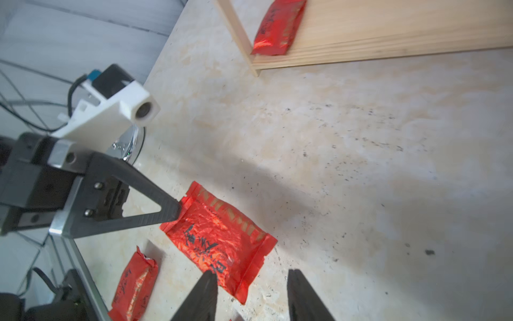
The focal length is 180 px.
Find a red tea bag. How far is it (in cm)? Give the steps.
Pixel: (218, 239)
Edges: (181, 211), (259, 271)
Apparent size = √((259 − 181)² + (271 − 211)²) = 98 px
Physical size ≈ 8.1 cm
Depth = focal length × physical size ÷ apparent size = 180 × 8.1 ÷ 98 = 14.9 cm
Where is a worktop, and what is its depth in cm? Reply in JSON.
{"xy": [360, 167], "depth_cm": 18.7}
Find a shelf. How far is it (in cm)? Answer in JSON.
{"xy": [388, 35], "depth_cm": 19.3}
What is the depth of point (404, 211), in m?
0.16
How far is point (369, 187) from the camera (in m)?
0.18
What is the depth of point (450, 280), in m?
0.14
